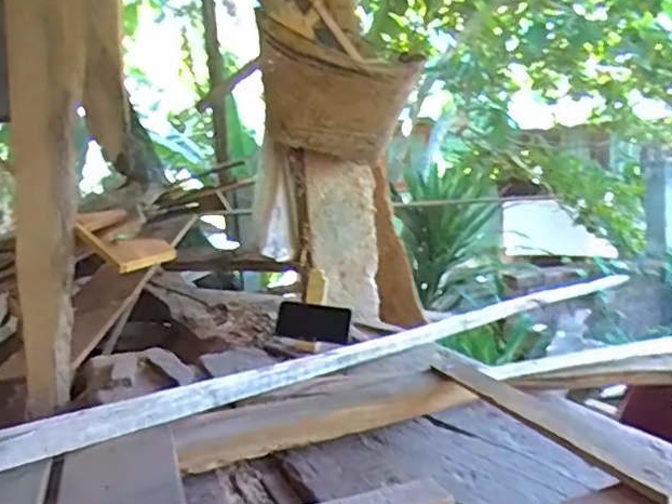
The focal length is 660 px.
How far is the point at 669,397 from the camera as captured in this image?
4.732 ft

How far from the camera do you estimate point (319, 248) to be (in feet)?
4.98

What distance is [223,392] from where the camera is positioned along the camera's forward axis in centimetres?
100.7

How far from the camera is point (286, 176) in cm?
147.5

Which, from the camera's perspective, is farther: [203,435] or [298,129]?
[298,129]

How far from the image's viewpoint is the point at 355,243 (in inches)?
60.42

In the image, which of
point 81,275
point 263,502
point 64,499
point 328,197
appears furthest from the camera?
point 81,275

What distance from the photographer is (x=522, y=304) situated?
5.197 feet

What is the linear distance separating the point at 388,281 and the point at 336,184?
0.34 metres

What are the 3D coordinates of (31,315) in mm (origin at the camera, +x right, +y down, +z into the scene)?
(-569, 118, 1243)

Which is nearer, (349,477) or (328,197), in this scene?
(349,477)

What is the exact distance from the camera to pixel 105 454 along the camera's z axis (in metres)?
0.81

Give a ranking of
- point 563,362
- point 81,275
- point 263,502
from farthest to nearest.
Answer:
point 81,275
point 563,362
point 263,502

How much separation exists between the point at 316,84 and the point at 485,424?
0.69m

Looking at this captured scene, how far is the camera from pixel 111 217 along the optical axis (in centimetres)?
131.6

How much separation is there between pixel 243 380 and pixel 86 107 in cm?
56.2

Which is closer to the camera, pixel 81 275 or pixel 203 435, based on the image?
pixel 203 435

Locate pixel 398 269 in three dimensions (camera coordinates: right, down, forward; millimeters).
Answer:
(160, 46, 1713)

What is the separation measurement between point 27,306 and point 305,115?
2.090 feet

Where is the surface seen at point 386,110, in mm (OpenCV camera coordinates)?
(98, -274, 1289)

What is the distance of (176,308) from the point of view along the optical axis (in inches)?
88.23

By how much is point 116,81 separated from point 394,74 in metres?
0.50

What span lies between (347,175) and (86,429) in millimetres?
837
